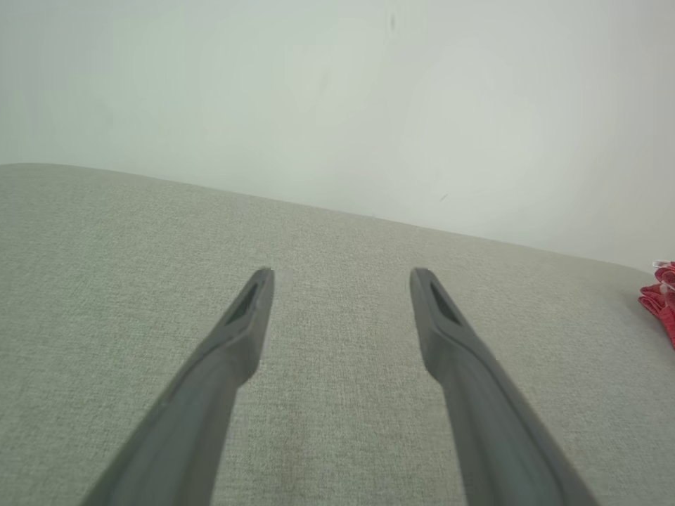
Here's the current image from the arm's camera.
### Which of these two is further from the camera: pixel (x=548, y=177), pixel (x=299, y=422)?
pixel (x=548, y=177)

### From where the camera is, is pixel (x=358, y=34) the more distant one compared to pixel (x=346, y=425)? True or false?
true

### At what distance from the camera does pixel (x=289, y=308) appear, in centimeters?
25.3cm

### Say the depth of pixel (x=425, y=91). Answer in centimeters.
52.3cm

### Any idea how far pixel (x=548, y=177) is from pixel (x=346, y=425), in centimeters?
62.3cm

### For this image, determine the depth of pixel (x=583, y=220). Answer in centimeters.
68.1cm

